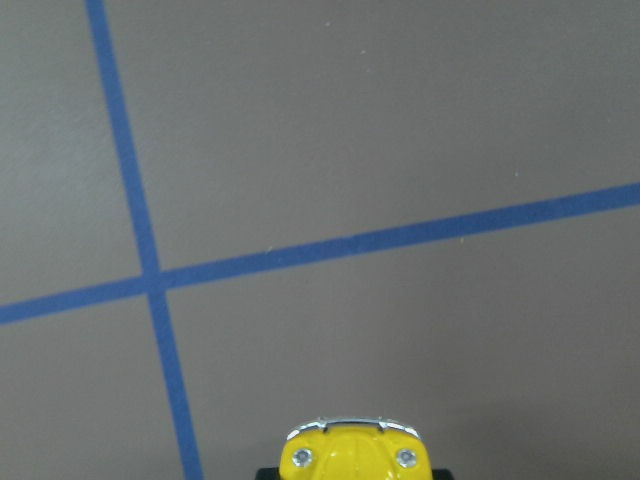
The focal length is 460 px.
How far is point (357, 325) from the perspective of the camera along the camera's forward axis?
0.734ft

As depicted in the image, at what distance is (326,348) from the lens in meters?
0.23

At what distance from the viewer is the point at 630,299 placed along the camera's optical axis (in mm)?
211

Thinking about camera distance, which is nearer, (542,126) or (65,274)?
(542,126)

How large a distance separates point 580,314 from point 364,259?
102mm

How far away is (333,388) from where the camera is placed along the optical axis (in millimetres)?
226

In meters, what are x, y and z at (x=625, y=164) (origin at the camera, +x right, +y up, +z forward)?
(0.138, 0.035, 0.210)

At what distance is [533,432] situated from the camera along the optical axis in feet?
0.71

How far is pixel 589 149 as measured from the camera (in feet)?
0.69

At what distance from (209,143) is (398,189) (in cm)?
9.5

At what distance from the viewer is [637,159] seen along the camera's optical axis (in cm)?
20.9

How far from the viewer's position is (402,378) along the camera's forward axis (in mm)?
223

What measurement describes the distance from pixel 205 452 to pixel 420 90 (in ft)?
0.68

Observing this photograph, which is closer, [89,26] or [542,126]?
[542,126]

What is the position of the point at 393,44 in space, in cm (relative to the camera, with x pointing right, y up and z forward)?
(3.5, 9.3, 21.8)

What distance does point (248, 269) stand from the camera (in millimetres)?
229

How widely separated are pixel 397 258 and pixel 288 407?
91 mm

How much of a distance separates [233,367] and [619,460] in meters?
0.19

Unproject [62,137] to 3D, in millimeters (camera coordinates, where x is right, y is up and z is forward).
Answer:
(-131, 53, 236)

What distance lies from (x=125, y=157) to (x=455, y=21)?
0.565 feet
